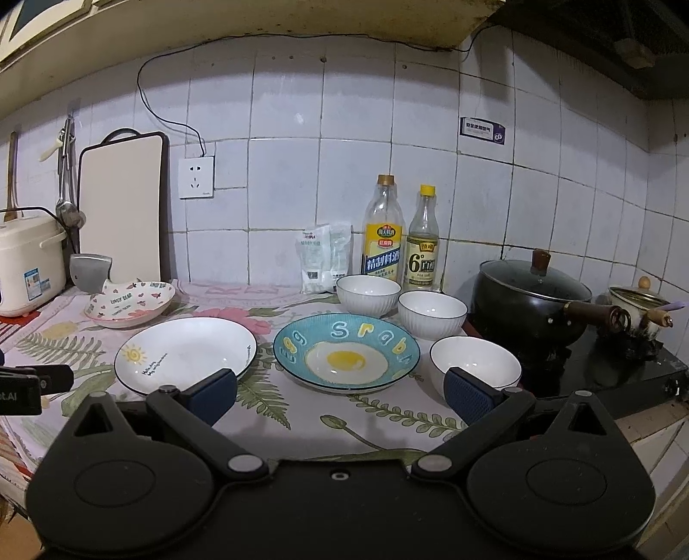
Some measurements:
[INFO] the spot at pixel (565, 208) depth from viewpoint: 0.676 meters
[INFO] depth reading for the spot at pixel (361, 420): 0.341 meters
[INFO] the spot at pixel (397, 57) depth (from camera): 0.548 meters
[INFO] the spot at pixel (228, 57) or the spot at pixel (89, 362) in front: the spot at pixel (89, 362)
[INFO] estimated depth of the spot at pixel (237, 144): 0.612 meters
